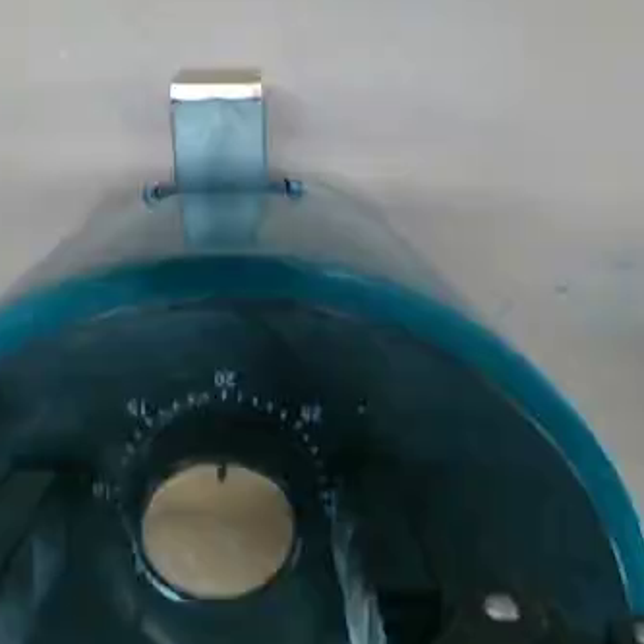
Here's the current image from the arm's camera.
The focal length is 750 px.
[request] the knob at (217, 530), width
[reply] 1.2 in
[request] What is the depth value of the knob at (217, 530)?
[reply] 5.9 in
